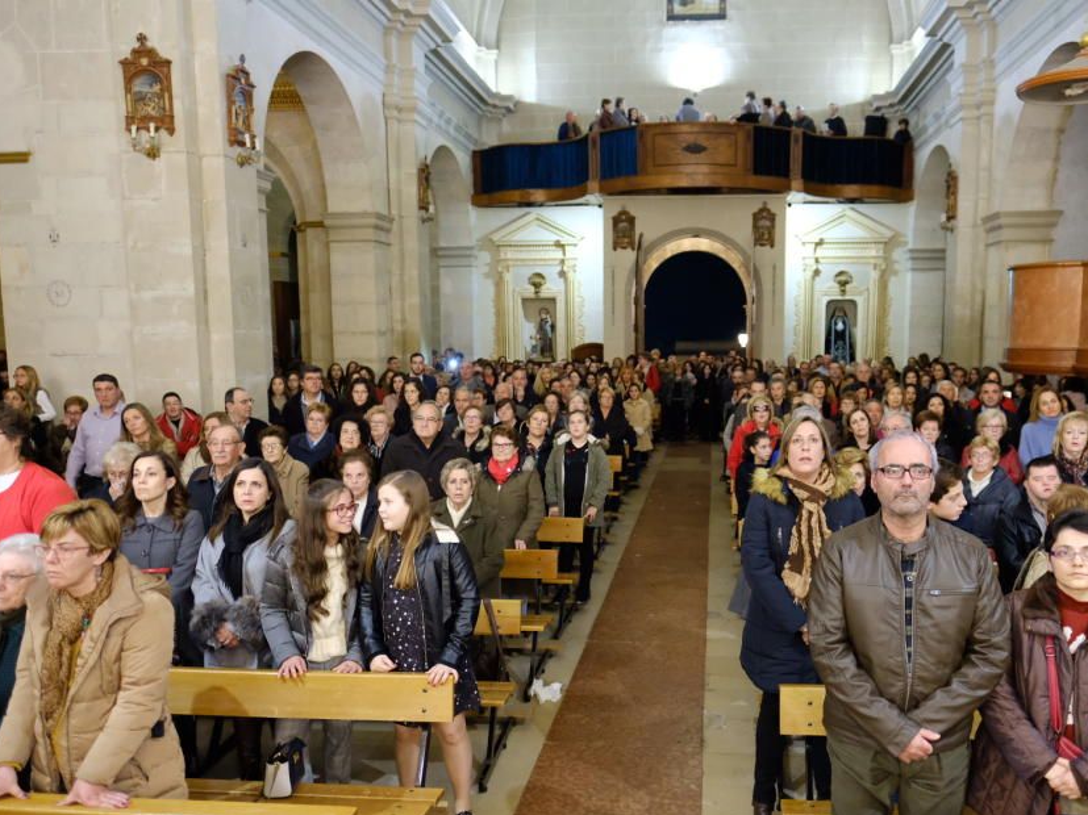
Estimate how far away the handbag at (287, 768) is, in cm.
362.3
